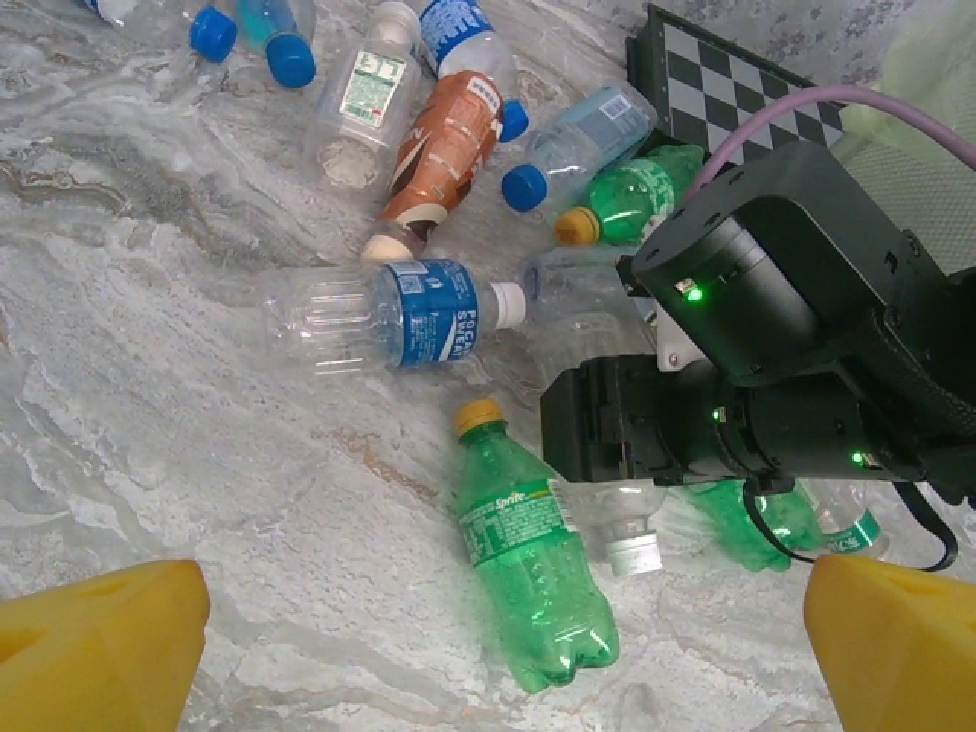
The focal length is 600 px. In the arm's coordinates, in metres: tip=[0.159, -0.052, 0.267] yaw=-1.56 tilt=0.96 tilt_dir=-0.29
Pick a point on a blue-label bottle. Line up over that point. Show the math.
Blue-label bottle: pixel (389, 313)
Going straight down, the gripper lands at: (314, 634)
Gap right in the image ~ 0.013 m
Gap up in the image ~ 0.162 m
Image right, in the arm's axes = (cos(yaw), sin(yaw)) = (cos(-1.56), sin(-1.56)) = (0.011, -1.000)
Image up, in the arm's axes = (-sin(yaw), cos(yaw)) = (1.000, 0.011)
Move = gap right * image right + gap up * image up = 0.013 * (0.011, -1.000) + 0.162 * (1.000, 0.011) = (0.162, -0.011) m
Target = tip + move = (0.159, -0.052) + (0.162, -0.011) = (0.321, -0.063) m
Length of the move = sqrt(0.162**2 + (-0.011)**2) = 0.162 m
Lined up before moving (within 0.02 m)? 0.162 >= 0.02, so no
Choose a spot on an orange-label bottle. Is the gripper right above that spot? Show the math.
Orange-label bottle: pixel (443, 145)
Going straight down, the gripper lands at: (314, 634)
Gap right in the image ~ 0.037 m
Gap up in the image ~ 0.299 m
Image right, in the arm's axes = (cos(yaw), sin(yaw)) = (cos(-1.56), sin(-1.56)) = (0.011, -1.000)
Image up, in the arm's axes = (-sin(yaw), cos(yaw)) = (1.000, 0.011)
Move = gap right * image right + gap up * image up = 0.037 * (0.011, -1.000) + 0.299 * (1.000, 0.011) = (0.299, -0.034) m
Target = tip + move = (0.159, -0.052) + (0.299, -0.034) = (0.458, -0.086) m
Length of the move = sqrt(0.299**2 + (-0.034)**2) = 0.301 m
Lined up (within 0.02 m)? 0.301 >= 0.02, so no
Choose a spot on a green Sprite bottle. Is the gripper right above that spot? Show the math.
Green Sprite bottle: pixel (532, 557)
Going straight down, the gripper lands at: (314, 634)
Gap right in the image ~ 0.099 m
Gap up in the image ~ 0.038 m
Image right, in the arm's axes = (cos(yaw), sin(yaw)) = (cos(-1.56), sin(-1.56)) = (0.011, -1.000)
Image up, in the arm's axes = (-sin(yaw), cos(yaw)) = (1.000, 0.011)
Move = gap right * image right + gap up * image up = 0.099 * (0.011, -1.000) + 0.038 * (1.000, 0.011) = (0.039, -0.099) m
Target = tip + move = (0.159, -0.052) + (0.039, -0.099) = (0.198, -0.151) m
Length of the move = sqrt(0.039**2 + (-0.099)**2) = 0.106 m
Lined up (within 0.02 m)? 0.106 >= 0.02, so no
